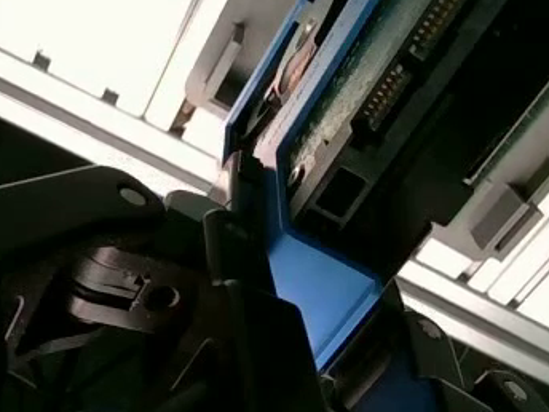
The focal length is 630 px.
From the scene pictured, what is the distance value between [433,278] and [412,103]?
298 millimetres

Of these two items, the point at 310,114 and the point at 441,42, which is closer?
the point at 441,42

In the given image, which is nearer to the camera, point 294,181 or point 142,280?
point 142,280

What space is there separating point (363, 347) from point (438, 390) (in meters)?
0.03

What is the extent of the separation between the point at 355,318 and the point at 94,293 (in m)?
0.05

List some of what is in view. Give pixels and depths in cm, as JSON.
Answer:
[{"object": "disk", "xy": [382, 75], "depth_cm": 12.1}, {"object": "blue bracket", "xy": [321, 289], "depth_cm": 12.7}]

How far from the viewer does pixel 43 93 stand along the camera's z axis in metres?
0.34

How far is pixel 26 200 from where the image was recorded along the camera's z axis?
0.311 ft

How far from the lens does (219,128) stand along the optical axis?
355mm

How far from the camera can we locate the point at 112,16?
1.080 ft

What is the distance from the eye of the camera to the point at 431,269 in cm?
39.6

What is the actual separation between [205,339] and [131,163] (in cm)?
28.1

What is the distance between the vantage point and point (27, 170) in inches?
48.64

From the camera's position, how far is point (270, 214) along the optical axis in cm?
13.5

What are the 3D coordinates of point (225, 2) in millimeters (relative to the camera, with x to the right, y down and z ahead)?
(-25, -101, 325)

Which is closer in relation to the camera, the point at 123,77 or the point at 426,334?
the point at 426,334

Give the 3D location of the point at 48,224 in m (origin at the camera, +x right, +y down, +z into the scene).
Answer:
(-0.034, 0.003, 0.092)

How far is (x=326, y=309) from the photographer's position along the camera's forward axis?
12.9 centimetres
